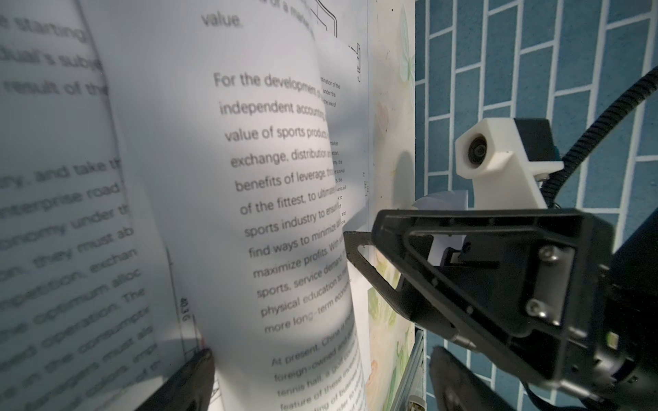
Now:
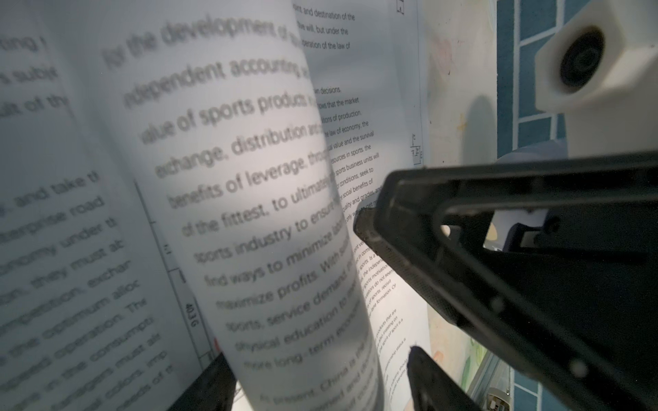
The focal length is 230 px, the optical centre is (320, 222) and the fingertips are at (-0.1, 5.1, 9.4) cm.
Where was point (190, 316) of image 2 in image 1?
[182, 311]
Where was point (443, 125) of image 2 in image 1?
[382, 168]
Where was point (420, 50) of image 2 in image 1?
[369, 110]
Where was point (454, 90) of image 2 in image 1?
[389, 143]
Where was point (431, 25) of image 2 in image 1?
[376, 93]
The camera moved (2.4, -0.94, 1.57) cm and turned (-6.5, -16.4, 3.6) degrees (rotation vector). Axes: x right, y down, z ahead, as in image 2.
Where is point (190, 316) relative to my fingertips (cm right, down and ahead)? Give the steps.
Match in image 1: (182, 311)
Lens distortion: small
With the camera's turn undone = (182, 311) rotated by (6.5, 16.4, -3.6) degrees = (267, 279)
Parallax in x = 267 − 190 = 77 px
Pixels from centre = 267 − 320 = -53 px
Depth = (focal length × move right − pixels from centre × move ahead) ÷ parallax = (230 × 2.4 − (-53) × 1.57) ÷ 77 = (552 − (-83.21)) ÷ 77 = 635.21 ÷ 77 = 8.2 cm
Right of the camera ≈ -4.7 cm
Down from the camera ≈ 3.1 cm
From the fingertips = (right, down, depth) − fingertips = (-4.7, 3.1, 8.2) − (-0.1, 5.1, 9.4) = (-4.6, -2.0, -1.2) cm
If I closed now, would that point be between the fingertips? no
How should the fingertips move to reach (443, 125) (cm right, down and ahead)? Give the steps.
Match in image 1: (382, 168)
Lens distortion: small
With the camera's turn undone = (382, 168) rotated by (6.5, 16.4, -3.6) degrees = (460, 123)
Parallax in x = 460 − 443 = 17 px
Pixels from centre = 460 − 320 = 140 px
Depth = (focal length × move right − pixels from centre × move ahead) ÷ parallax = (230 × 2.4 − 140 × 1.57) ÷ 17 = (552 − 219.8) ÷ 17 = 332.2 ÷ 17 = 19.5 cm
Right of the camera ≈ 10.5 cm
Down from the camera ≈ -7.7 cm
From the fingertips = (right, down, depth) − fingertips = (10.5, -7.7, 19.5) − (-0.1, 5.1, 9.4) = (10.6, -12.8, 10.1) cm
If I closed now, would that point be between the fingertips? no
